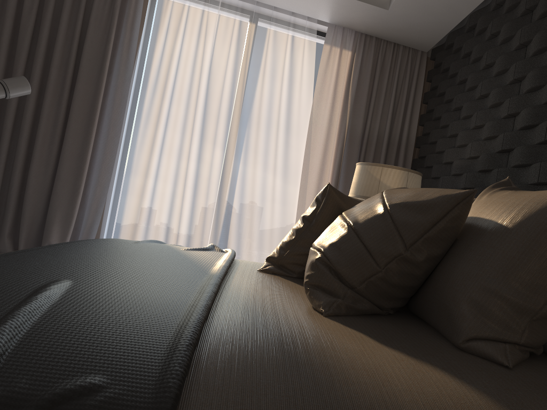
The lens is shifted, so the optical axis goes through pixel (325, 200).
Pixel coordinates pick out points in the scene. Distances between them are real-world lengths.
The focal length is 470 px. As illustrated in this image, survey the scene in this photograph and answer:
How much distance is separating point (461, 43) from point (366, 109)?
1.02 m

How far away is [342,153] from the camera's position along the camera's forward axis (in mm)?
4020

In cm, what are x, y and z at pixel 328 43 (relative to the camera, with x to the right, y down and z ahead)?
(3, -136, 406)

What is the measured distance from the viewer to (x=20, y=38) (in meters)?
3.34

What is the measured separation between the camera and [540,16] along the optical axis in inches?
96.9

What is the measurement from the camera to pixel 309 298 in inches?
50.7

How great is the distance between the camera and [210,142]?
3.77m

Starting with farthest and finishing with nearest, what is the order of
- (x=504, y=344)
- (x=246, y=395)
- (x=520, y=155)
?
(x=520, y=155), (x=504, y=344), (x=246, y=395)

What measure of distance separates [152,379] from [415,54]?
4.13m

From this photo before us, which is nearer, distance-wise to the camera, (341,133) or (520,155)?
(520,155)

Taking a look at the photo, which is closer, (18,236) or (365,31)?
(18,236)

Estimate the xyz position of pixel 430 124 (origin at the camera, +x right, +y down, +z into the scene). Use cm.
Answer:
(88, -63, 390)

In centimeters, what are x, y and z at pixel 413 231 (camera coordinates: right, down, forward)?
(24, 9, 127)

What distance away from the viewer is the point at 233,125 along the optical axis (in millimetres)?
3822

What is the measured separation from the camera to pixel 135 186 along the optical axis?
11.9ft

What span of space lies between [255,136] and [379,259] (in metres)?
2.80

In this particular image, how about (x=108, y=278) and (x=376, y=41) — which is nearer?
(x=108, y=278)

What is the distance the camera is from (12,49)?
341 centimetres

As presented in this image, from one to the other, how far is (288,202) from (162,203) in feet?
3.36

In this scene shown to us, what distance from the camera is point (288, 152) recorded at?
4.00m

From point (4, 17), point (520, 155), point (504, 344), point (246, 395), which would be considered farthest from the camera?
point (4, 17)

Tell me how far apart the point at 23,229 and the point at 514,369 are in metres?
3.37

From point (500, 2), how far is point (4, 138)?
137 inches
